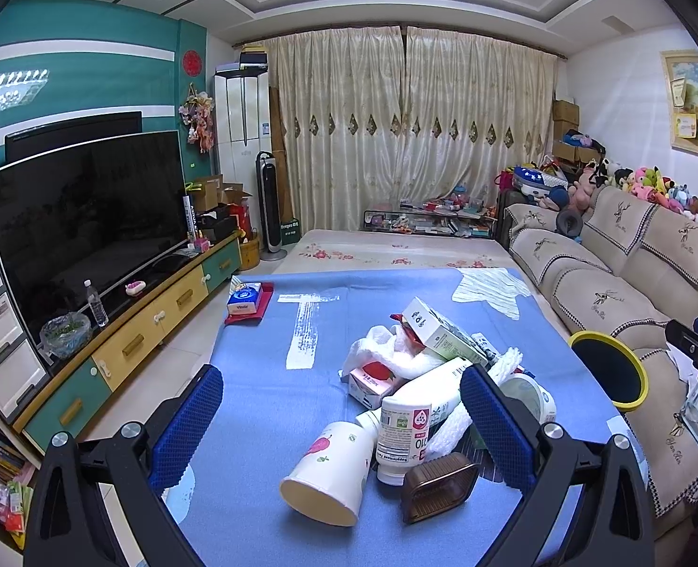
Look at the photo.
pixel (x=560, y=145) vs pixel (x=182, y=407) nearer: pixel (x=182, y=407)
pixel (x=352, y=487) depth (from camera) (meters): 0.19
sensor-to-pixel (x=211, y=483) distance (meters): 0.23
